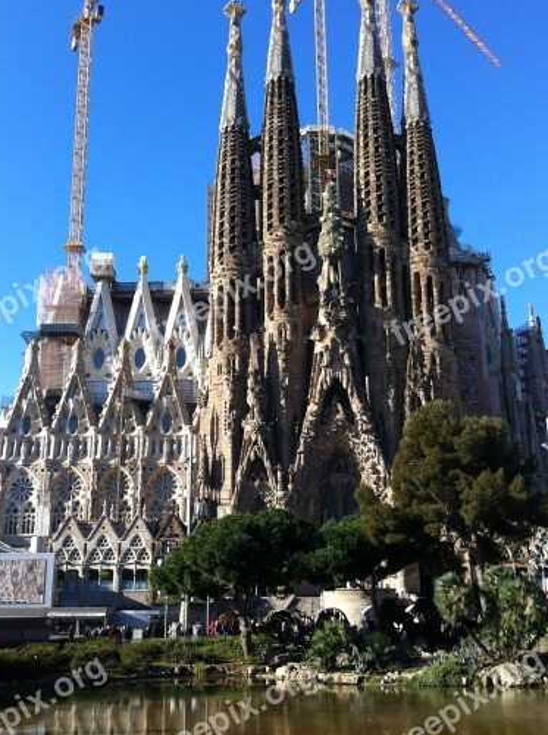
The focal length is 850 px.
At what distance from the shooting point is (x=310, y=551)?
39048 millimetres

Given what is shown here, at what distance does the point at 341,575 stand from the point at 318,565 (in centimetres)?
109

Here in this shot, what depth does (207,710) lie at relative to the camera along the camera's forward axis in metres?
23.6

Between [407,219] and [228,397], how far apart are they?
794 inches

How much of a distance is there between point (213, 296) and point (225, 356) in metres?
5.75

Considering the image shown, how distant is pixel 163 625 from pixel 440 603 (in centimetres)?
1824

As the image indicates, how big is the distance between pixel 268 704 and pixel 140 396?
50.7 meters

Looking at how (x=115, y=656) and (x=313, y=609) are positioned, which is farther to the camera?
(x=313, y=609)

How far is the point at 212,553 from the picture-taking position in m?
35.4

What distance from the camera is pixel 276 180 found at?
66.5 m

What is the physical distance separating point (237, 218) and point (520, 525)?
38753mm

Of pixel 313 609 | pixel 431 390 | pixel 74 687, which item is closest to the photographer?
pixel 74 687

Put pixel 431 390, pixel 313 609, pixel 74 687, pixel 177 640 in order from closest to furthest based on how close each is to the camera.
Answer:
pixel 74 687 < pixel 177 640 < pixel 313 609 < pixel 431 390

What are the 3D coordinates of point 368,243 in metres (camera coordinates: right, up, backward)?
(7.19, 9.50, -64.71)

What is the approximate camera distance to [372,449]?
191ft

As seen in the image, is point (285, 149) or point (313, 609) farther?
point (285, 149)

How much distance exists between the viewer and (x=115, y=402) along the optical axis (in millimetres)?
69672

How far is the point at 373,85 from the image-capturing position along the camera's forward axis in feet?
227

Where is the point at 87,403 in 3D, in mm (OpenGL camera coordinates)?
(-15261, -2936, -69341)

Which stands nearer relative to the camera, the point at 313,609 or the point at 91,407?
the point at 313,609

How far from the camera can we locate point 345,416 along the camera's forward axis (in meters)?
60.4

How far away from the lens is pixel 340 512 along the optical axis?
60.2 meters

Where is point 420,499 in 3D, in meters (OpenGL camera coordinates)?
(6.20, -5.54, -36.01)
